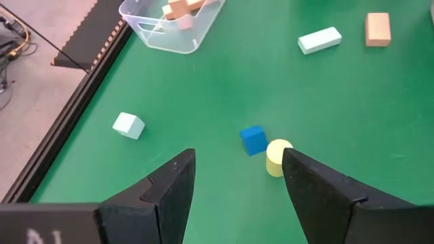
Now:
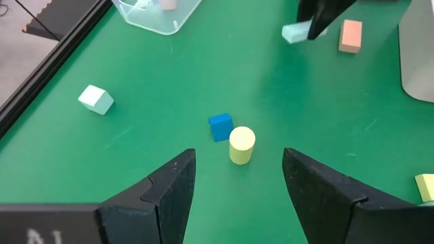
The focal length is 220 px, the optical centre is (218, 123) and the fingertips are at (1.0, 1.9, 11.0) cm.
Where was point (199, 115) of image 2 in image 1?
[229, 130]
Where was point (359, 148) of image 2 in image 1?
[404, 148]
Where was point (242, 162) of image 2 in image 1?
[279, 174]
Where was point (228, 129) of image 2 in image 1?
[261, 142]
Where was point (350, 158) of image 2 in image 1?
[397, 160]
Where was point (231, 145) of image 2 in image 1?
[268, 159]
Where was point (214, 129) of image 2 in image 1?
[247, 143]
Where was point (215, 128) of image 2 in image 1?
[247, 142]
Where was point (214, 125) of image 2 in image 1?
[246, 138]
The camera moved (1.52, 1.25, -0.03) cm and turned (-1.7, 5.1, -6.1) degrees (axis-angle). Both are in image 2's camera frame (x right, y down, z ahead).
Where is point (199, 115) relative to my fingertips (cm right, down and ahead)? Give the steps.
Same point in image 1: (229, 130)
Lens distortion: small
With the camera's turn undone = (229, 130) rotated by (1.7, -5.1, 6.1) degrees = (209, 124)
Parallax in x = 209 - 199 = 10 px
Pixels from centre = 209 - 218 = -9 px
Depth = (focal length * move right - pixels from centre * move ahead) / parallax = (220 * 1.52 - (-9) * (-0.03)) / 10 = (334.4 - 0.27) / 10 = 334.13 / 10 = 33.4 cm
Right of the camera = (x - centre x) * depth / focal length = (199 - 218) * 33.4 / 220 = -2.9 cm
Down from the camera = (y - centre y) * depth / focal length = (115 - 123) * 33.4 / 220 = -1.2 cm
Offset = (right, down, depth) - fingertips = (-2.9, -1.2, 33.4) - (1.0, 1.9, 11.0) = (-3.9, -3.1, 22.4) cm
Is that point where the fingertips would close? no
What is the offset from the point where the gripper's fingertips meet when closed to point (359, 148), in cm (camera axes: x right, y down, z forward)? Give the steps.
Same point in image 1: (404, 148)
Lens distortion: small, but there's too little parallax to triangulate reliably
Estimated depth ~ 29.3 cm
Right of the camera = (x - centre x) * depth / focal length = (359 - 218) * 29.3 / 220 = 18.8 cm
Down from the camera = (y - centre y) * depth / focal length = (148 - 123) * 29.3 / 220 = 3.3 cm
Offset = (right, down, depth) - fingertips = (18.8, 3.3, 29.3) - (1.0, 1.9, 11.0) = (17.8, 1.4, 18.3) cm
Is that point where the fingertips would close? no
